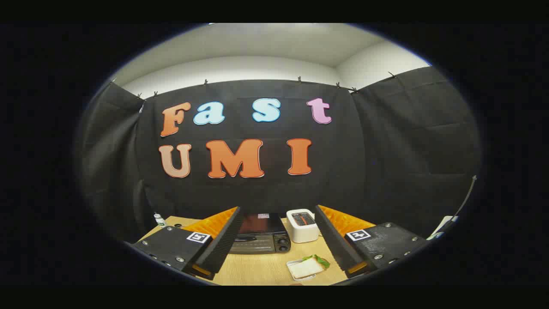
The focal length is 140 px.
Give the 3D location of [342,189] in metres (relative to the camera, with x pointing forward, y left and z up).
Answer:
(0.969, -0.491, -0.251)

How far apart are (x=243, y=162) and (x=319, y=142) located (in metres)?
0.545

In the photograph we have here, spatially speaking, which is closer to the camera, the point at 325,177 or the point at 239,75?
the point at 325,177

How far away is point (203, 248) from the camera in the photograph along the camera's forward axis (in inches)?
2.44

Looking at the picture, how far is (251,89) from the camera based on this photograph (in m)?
0.914

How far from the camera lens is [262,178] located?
901 mm

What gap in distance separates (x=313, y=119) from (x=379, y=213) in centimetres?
98.2

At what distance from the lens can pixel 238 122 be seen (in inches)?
35.11

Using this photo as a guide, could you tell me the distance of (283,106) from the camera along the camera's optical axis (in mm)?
934

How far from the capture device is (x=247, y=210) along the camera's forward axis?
882 mm

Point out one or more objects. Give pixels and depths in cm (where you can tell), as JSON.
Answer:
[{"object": "pale ceiling", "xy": [274, 43]}, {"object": "black toaster oven", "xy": [261, 235], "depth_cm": 45.4}, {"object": "small tray", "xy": [292, 263], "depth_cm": 43.1}, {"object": "white toaster", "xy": [301, 225], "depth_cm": 56.8}, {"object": "green leaf", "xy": [322, 262]}, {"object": "light wooden tabletop", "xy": [257, 268]}]

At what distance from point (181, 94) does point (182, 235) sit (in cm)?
128.2

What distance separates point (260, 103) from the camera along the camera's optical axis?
3.006 feet

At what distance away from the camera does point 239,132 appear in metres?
0.892

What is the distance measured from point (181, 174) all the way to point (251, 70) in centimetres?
137.6

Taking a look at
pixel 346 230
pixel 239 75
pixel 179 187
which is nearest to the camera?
pixel 346 230

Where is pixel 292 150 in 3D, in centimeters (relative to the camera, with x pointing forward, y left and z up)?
(92.9, -9.6, 7.1)

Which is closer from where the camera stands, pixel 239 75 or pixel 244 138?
pixel 244 138
